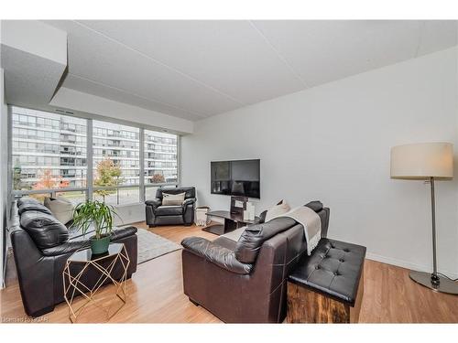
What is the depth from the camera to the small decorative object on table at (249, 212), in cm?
337.6
